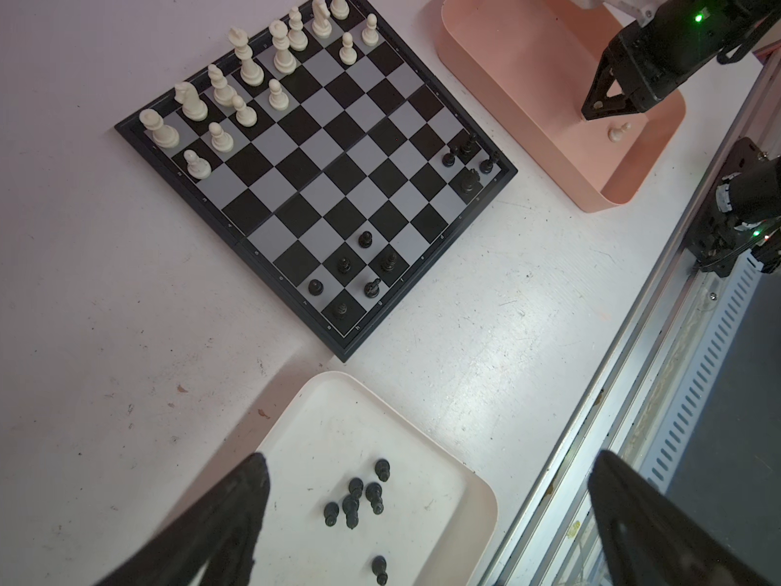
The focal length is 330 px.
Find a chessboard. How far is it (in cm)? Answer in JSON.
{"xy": [341, 169], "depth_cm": 29.6}
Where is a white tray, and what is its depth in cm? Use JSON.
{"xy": [338, 428], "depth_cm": 28.0}
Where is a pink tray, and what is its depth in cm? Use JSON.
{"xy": [520, 50], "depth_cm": 39.0}
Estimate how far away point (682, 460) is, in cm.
36.0
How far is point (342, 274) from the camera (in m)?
0.28
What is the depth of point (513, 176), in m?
0.34
